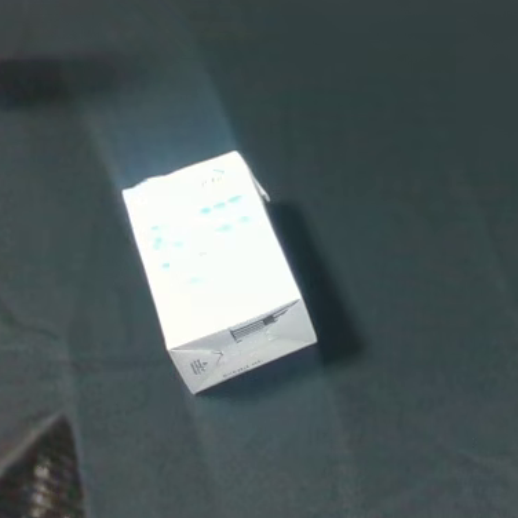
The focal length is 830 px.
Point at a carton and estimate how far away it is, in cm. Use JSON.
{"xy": [216, 272], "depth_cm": 38.1}
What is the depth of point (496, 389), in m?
0.398
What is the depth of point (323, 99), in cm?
53.3
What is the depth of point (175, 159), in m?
0.510
